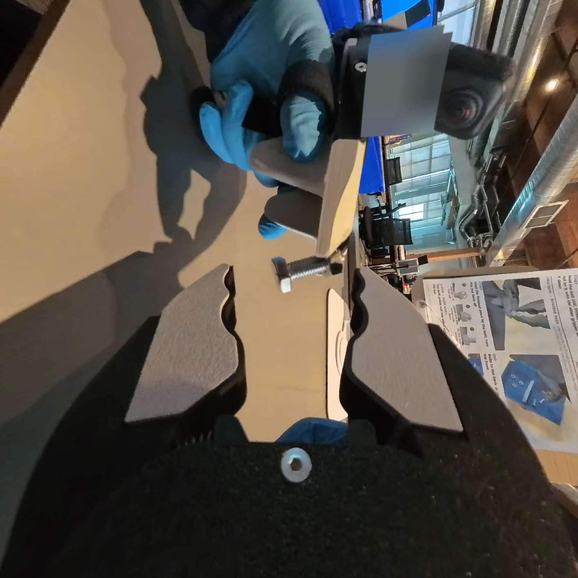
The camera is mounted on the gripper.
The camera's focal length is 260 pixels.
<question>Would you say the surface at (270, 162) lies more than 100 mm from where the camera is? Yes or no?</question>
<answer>yes</answer>
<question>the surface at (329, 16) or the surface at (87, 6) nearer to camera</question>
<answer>the surface at (87, 6)</answer>
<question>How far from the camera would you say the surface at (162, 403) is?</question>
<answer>approximately 65 mm</answer>
